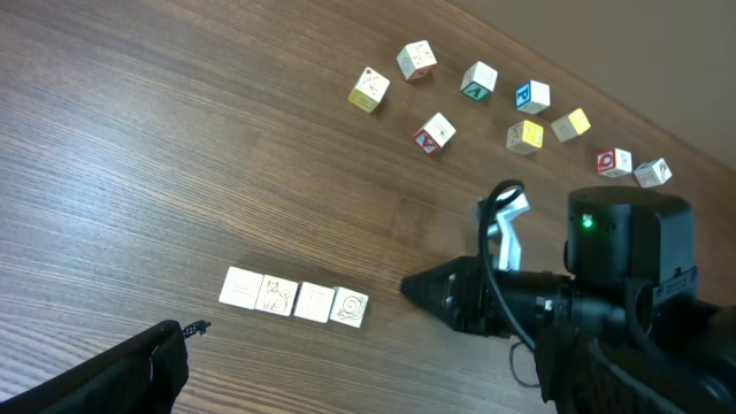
With 60 cm more along my pointing direction, would I still be short of the yellow cube near 524,132?
A: No
B: Yes
A

Where does the yellow cube near 524,132 sit, left or right, with respect to the gripper?
A: right
B: left
A

